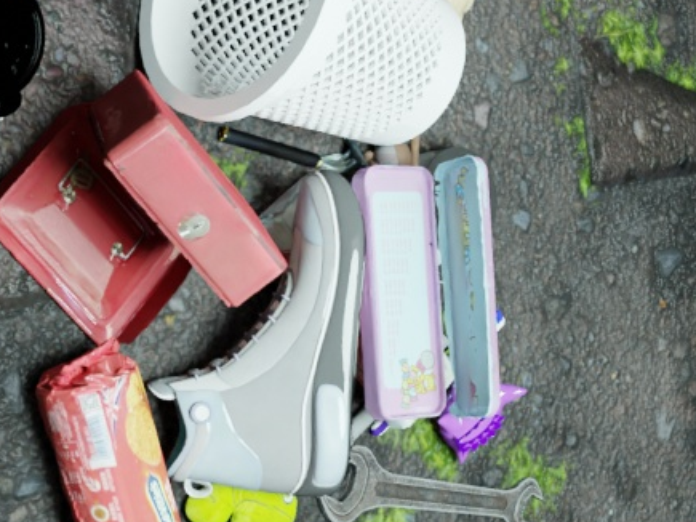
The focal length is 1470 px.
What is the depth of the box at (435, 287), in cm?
119.4
